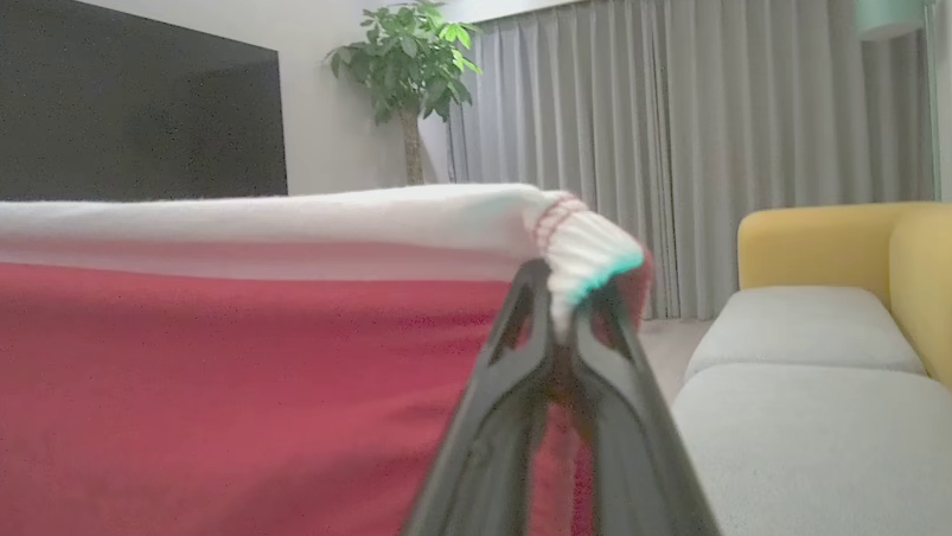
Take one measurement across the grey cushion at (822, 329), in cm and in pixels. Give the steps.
Actual span ≈ 52.4 cm
Edge pixels: (707, 333), (898, 328)
Span in pixels = sqrt((898 - 707)^2 + (333 - 328)^2) = 191 px
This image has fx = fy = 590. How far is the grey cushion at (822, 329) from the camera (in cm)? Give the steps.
Depth = focal length * actual span / span in pixels = 590 * 52.4 / 191 = 161.9 cm
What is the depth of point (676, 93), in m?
3.555
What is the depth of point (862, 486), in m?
0.771
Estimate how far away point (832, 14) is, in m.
3.212
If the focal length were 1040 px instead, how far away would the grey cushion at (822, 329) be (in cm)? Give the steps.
Depth = focal length * actual span / span in pixels = 1040 * 52.4 / 191 = 285.3 cm
